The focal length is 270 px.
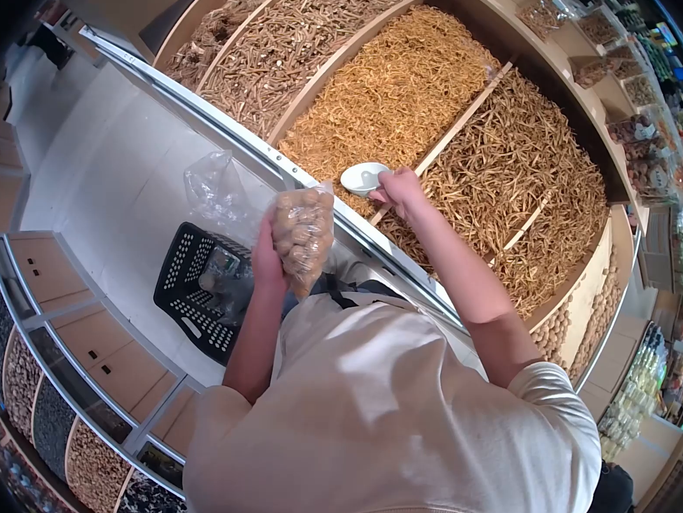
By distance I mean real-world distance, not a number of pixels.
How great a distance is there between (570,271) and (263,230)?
851mm

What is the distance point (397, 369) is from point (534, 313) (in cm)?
64.6

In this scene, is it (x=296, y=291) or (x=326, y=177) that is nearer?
(x=296, y=291)

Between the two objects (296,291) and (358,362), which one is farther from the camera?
(296,291)

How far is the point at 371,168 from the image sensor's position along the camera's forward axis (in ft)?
1.98

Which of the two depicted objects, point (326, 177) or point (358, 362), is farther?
point (326, 177)

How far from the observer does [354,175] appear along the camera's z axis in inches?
23.49

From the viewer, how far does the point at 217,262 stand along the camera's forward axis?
4.169 ft

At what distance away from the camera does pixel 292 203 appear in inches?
17.01

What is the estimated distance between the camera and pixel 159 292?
88.5 centimetres

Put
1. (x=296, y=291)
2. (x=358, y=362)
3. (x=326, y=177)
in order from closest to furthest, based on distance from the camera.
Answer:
(x=358, y=362), (x=296, y=291), (x=326, y=177)

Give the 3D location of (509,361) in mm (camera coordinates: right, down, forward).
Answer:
(218, 134, 276)

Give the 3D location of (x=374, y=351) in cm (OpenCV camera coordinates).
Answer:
(4.3, 12.2, 32.8)

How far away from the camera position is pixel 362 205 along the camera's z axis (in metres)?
0.65

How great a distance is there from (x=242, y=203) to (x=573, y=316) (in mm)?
1134

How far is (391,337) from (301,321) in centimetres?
24.7

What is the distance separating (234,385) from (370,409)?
26.3 cm

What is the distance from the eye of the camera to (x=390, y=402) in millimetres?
259

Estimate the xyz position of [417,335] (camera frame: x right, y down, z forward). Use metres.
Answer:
(0.109, 0.112, 0.361)

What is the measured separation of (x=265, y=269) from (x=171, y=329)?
1332mm

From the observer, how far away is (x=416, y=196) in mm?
453

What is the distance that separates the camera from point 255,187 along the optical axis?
60.27 inches

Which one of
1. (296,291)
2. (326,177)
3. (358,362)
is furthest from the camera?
(326,177)
